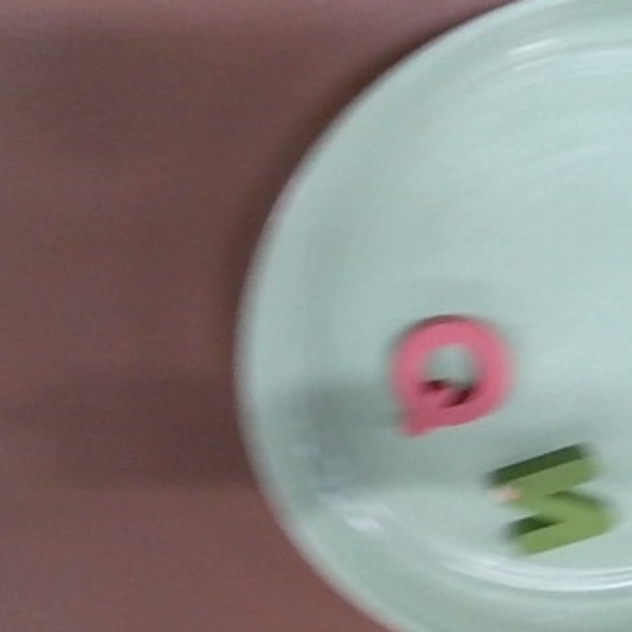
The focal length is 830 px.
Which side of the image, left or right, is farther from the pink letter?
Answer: left
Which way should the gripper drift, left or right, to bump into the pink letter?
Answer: right
